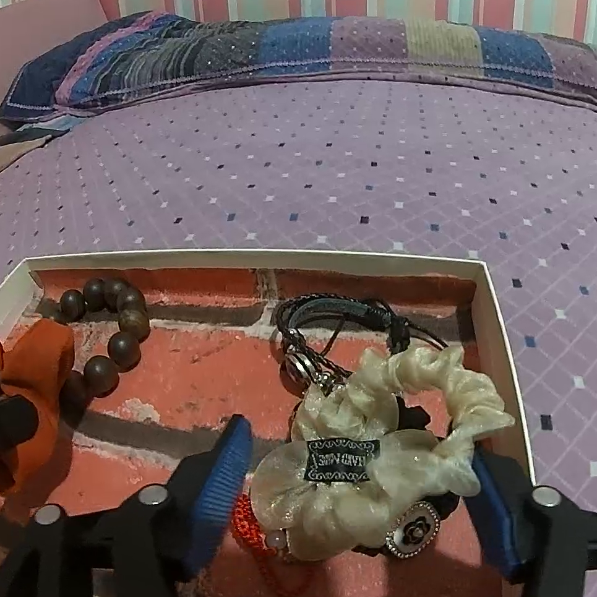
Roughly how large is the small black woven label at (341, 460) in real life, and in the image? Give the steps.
Physical size: about 2.1 cm
Edges: (307, 460), (370, 460)
Apparent size = 370 - 307 = 63 px
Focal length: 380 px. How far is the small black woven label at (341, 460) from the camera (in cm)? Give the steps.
Distance = focal length * physical size / apparent size = 380 * 2.1 / 63 = 12.7 cm
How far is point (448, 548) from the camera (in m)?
0.125
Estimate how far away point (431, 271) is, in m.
0.199
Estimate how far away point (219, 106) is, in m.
0.585
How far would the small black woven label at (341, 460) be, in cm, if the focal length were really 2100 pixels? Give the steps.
Distance = focal length * physical size / apparent size = 2100 * 2.1 / 63 = 70.0 cm
